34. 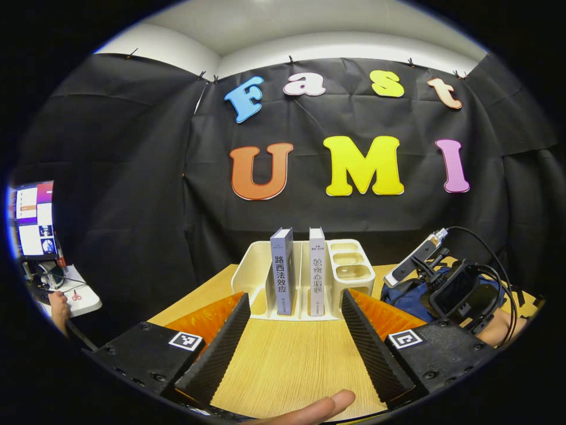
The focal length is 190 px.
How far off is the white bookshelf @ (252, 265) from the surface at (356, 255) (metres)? 0.303
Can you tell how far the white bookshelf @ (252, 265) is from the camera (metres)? 0.534
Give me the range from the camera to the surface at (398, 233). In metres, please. 0.642
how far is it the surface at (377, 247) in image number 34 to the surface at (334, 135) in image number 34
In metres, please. 0.567
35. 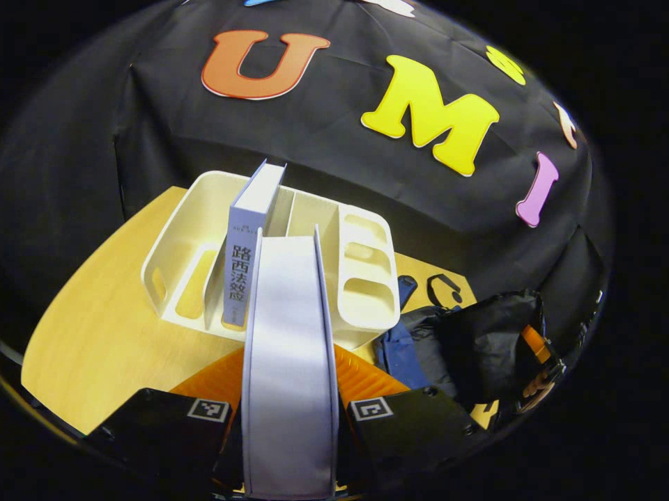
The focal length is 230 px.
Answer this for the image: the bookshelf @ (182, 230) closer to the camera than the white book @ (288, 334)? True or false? False.
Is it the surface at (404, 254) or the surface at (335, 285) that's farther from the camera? surface at (404, 254)
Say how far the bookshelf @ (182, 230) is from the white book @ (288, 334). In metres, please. 0.272
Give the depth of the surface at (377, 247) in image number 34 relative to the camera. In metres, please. 0.674
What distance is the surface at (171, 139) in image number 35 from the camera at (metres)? 0.384
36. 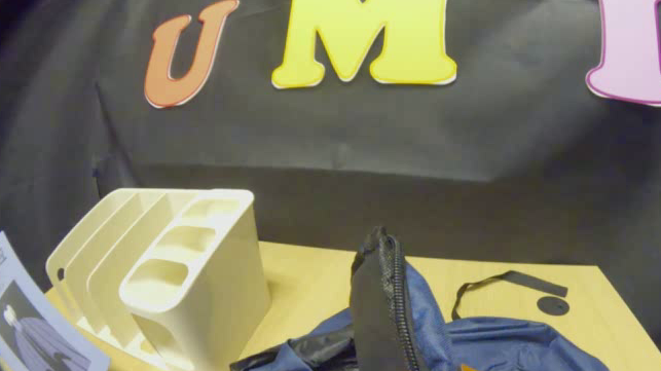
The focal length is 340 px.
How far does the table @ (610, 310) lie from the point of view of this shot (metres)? 0.369
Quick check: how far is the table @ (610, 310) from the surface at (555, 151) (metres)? 0.323
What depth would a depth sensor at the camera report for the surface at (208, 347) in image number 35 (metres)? 0.245
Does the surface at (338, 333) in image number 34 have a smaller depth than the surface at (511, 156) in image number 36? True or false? True.
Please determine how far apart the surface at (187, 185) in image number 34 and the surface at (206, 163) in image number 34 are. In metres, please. 0.154
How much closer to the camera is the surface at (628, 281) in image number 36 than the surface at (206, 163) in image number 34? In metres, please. 0.362
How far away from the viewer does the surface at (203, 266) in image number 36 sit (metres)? 0.337
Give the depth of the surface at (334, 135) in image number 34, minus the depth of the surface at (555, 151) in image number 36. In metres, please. 0.255
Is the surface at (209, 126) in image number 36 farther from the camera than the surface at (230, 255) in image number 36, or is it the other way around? surface at (209, 126) in image number 36
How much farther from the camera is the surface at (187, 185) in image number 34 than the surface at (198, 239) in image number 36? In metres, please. 0.384
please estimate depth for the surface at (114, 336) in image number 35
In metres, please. 0.168
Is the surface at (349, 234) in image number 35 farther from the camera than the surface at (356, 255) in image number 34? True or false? False.
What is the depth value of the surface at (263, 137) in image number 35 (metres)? 0.433
